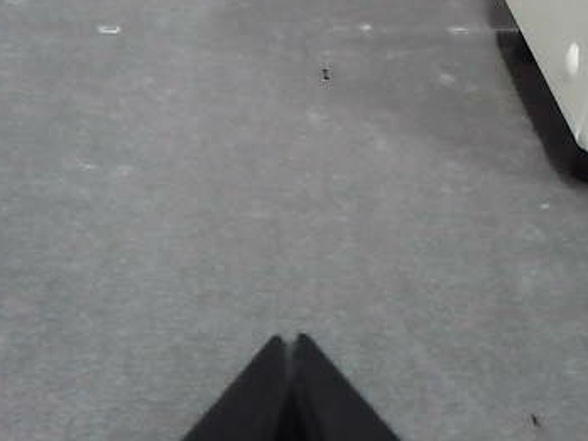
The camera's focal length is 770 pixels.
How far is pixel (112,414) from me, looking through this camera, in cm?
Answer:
Around 25.7 cm.
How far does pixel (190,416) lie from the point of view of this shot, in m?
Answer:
It's about 0.260 m away.
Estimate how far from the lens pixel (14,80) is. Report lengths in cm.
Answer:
42.8 cm, roughly.
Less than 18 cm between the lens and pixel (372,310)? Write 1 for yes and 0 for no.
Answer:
0
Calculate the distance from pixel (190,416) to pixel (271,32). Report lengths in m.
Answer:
It comes to 0.320 m.
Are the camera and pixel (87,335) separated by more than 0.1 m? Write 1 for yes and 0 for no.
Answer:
1
